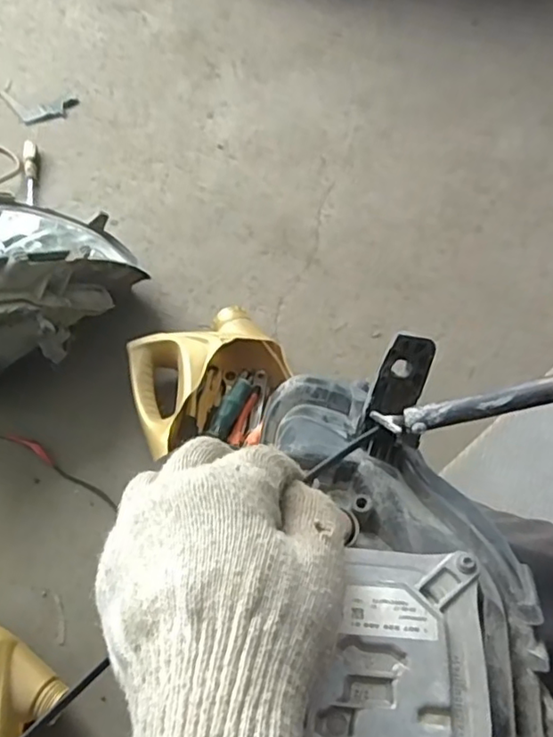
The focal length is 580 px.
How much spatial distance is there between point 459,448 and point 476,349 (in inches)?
6.56

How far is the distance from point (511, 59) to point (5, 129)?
90.4 centimetres

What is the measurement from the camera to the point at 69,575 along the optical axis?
2.218 ft

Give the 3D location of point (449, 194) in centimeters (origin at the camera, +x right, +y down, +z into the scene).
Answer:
(26.3, -24.5, 109.7)

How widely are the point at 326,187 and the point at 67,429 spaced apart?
1.937 ft

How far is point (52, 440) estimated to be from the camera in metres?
0.780

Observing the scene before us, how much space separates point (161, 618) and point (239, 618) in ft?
0.088

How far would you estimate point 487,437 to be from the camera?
818 mm

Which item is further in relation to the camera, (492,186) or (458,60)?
(458,60)

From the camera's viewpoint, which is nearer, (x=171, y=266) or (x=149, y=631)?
(x=149, y=631)

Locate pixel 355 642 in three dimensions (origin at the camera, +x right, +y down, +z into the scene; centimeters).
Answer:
(3.1, 10.6, 20.9)

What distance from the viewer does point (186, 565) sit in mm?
176

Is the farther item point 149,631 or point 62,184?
point 62,184

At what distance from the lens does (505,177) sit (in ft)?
3.690

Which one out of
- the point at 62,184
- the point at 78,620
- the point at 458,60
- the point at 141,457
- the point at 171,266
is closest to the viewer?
the point at 78,620

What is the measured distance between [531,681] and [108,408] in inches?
26.51

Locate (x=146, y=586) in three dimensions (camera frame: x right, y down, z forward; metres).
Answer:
(-0.044, 0.073, 0.180)

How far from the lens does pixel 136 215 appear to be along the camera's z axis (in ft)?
3.441

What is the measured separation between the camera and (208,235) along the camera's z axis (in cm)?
103.1

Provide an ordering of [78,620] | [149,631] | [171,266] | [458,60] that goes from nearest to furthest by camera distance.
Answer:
[149,631] < [78,620] < [171,266] < [458,60]

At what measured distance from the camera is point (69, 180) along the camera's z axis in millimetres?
1093

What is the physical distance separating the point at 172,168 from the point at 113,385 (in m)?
0.453

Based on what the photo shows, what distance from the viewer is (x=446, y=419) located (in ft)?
0.911
